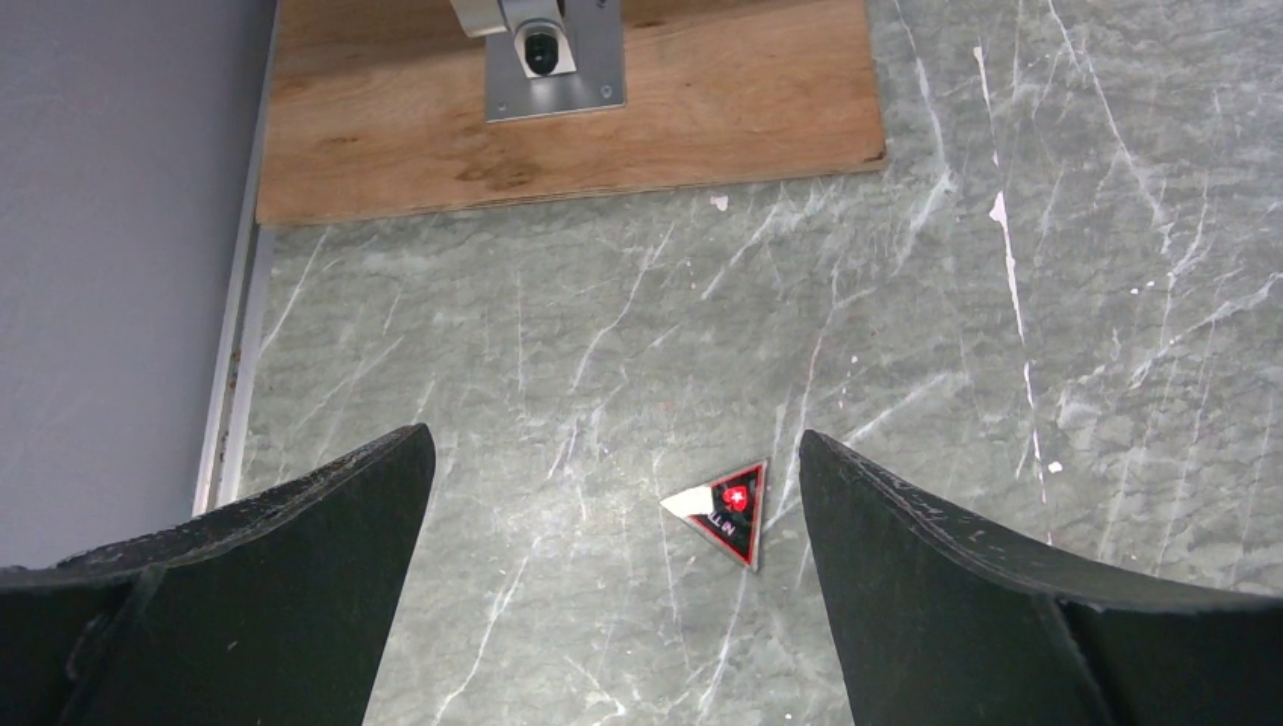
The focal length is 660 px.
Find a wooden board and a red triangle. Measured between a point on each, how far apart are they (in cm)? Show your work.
Wooden board: pixel (751, 109), depth ≈ 44.0 cm
Red triangle: pixel (719, 505), depth ≈ 38.6 cm
Offset across the image ≈ 25.8 cm
Depth offset = 44.0 - 38.6 = 5.4 cm
Straight-line distance = √(offset across the image² + depth offset²) = √(25.8² + 5.4²) = 26.4 cm
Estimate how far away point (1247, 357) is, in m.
0.377
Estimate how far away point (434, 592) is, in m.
0.400
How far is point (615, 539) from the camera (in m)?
0.395
